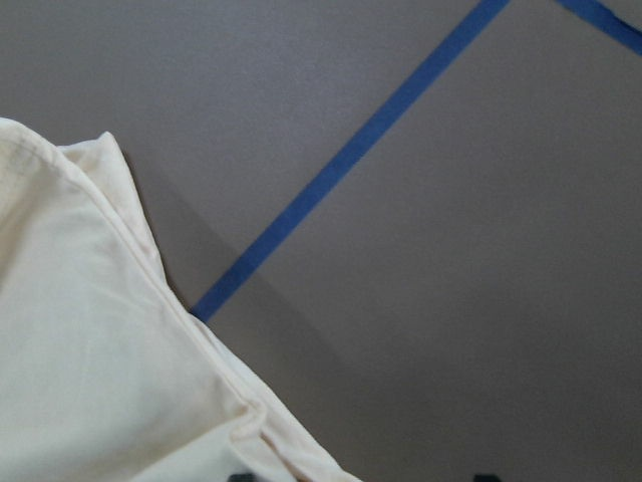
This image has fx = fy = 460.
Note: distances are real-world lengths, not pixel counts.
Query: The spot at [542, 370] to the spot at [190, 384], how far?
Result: 14.1 centimetres
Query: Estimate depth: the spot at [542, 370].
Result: 17.3 centimetres
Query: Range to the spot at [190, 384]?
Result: 19.7 centimetres
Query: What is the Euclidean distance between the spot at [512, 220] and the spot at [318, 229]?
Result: 7.8 centimetres
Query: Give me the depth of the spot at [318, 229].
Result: 19.9 centimetres
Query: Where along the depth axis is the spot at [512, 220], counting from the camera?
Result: 18.3 centimetres
